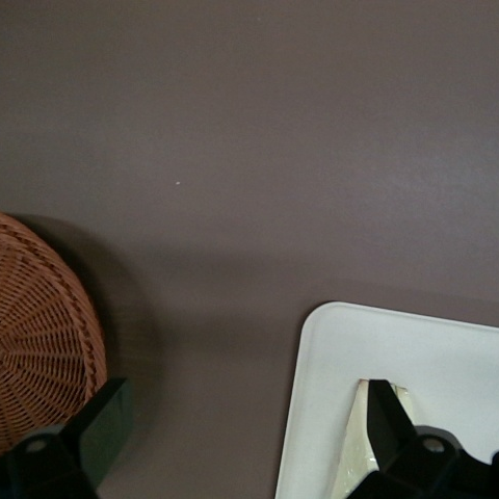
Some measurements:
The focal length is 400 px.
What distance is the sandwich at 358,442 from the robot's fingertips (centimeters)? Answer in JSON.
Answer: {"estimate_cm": 27}
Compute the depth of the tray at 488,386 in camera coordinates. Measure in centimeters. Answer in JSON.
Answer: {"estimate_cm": 37}
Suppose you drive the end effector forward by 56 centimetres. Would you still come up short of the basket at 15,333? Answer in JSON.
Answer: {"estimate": false}
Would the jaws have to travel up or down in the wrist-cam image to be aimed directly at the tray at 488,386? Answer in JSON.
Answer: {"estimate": "down"}
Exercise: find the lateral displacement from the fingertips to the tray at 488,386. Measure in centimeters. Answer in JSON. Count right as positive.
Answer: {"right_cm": 20}
